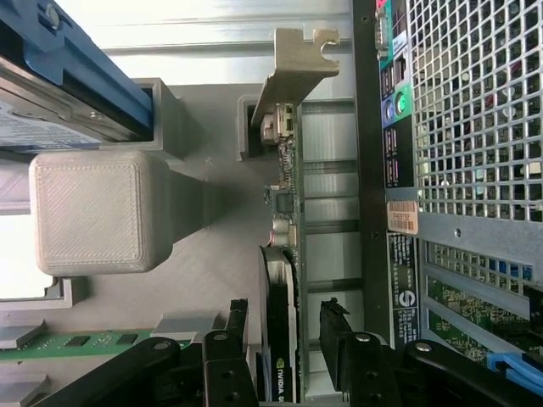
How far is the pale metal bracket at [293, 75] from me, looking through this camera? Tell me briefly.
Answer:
9.9 cm or so.
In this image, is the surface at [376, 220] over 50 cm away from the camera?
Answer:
No.
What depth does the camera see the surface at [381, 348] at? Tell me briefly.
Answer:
9.6 cm, roughly.
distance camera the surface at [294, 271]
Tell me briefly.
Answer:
Approximately 14.2 cm.
